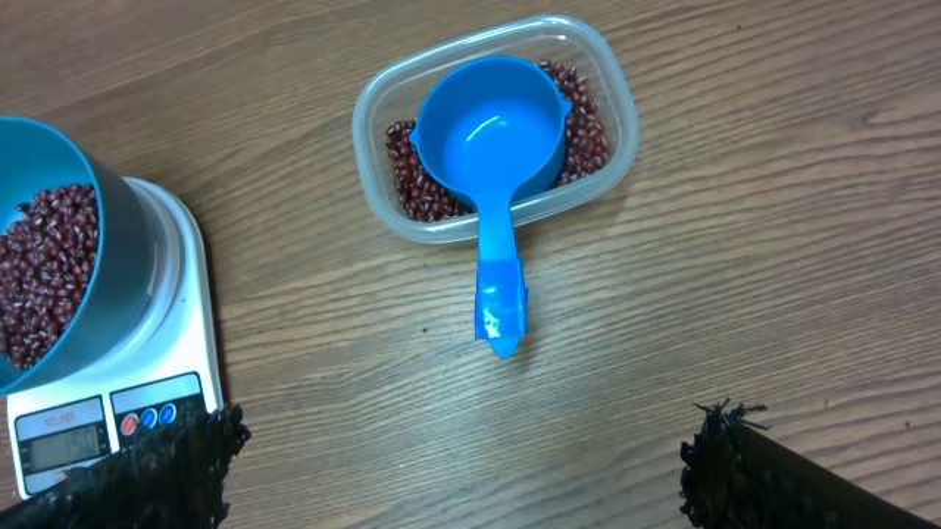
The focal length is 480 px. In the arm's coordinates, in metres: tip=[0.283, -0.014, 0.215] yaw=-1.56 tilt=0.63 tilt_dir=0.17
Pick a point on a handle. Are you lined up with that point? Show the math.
Handle: at (502, 291)
Spot straight below the gripper: (506, 380)
Error right in the picture ~ 0.002 m
Error up in the picture ~ 0.049 m
Picture right, in the arm's axes = (cos(yaw), sin(yaw)) = (cos(-1.56), sin(-1.56)) = (0.011, -1.000)
Picture up, in the arm's axes = (-sin(yaw), cos(yaw)) = (1.000, 0.011)
Move = error right * picture right + error up * picture up = 0.002 * (0.011, -1.000) + 0.049 * (1.000, 0.011) = (0.049, -0.001) m
New position = tip + move = (0.283, -0.014) + (0.049, -0.001) = (0.332, -0.015) m
Distance to move = sqrt(0.049**2 + (-0.001)**2) = 0.049 m
Lined up (within 0.02 m)? 0.049 >= 0.02, so no
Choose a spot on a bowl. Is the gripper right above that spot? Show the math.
Bowl: at (44, 162)
Spot straight below the gripper: (506, 380)
Error right in the picture ~ -0.305 m
Error up in the picture ~ 0.139 m
Picture right, in the arm's axes = (cos(yaw), sin(yaw)) = (cos(-1.56), sin(-1.56)) = (0.011, -1.000)
Picture up, in the arm's axes = (-sin(yaw), cos(yaw)) = (1.000, 0.011)
Move = error right * picture right + error up * picture up = -0.305 * (0.011, -1.000) + 0.139 * (1.000, 0.011) = (0.136, 0.307) m
New position = tip + move = (0.283, -0.014) + (0.136, 0.307) = (0.419, 0.293) m
Distance to move = sqrt(0.136**2 + 0.307**2) = 0.336 m
Lined up (within 0.02 m)? 0.336 >= 0.02, so no
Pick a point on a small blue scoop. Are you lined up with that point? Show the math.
Small blue scoop: at (488, 134)
Spot straight below the gripper: (506, 380)
Error right in the picture ~ -0.009 m
Error up in the picture ~ 0.161 m
Picture right, in the arm's axes = (cos(yaw), sin(yaw)) = (cos(-1.56), sin(-1.56)) = (0.011, -1.000)
Picture up, in the arm's axes = (-sin(yaw), cos(yaw)) = (1.000, 0.011)
Move = error right * picture right + error up * picture up = -0.009 * (0.011, -1.000) + 0.161 * (1.000, 0.011) = (0.161, 0.011) m
New position = tip + move = (0.283, -0.014) + (0.161, 0.011) = (0.444, -0.003) m
Distance to move = sqrt(0.161**2 + 0.011**2) = 0.161 m
Lined up (within 0.02 m)? 0.161 >= 0.02, so no
